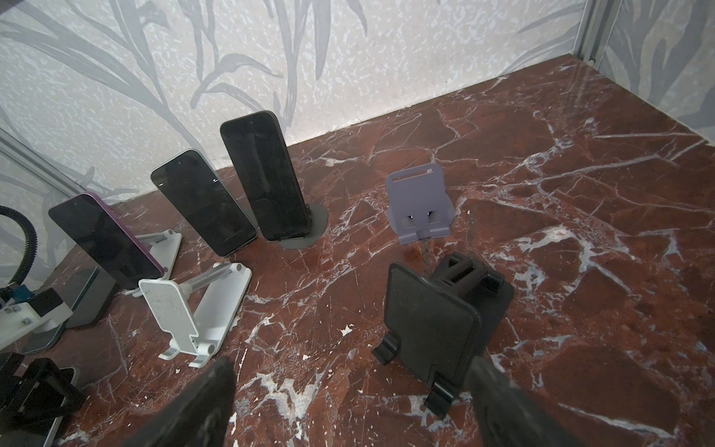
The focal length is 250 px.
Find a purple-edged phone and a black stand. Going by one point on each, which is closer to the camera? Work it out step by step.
Purple-edged phone: at (83, 216), depth: about 34.7 cm
Black stand: at (445, 311), depth: about 16.5 cm
Comparison: 16.5 < 34.7
Answer: black stand
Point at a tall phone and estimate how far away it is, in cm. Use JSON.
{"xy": [251, 135], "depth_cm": 28.0}
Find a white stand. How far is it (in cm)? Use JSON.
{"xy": [197, 331], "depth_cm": 27.9}
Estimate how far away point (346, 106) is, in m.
0.536
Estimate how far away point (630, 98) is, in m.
0.330
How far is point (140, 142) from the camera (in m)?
0.599
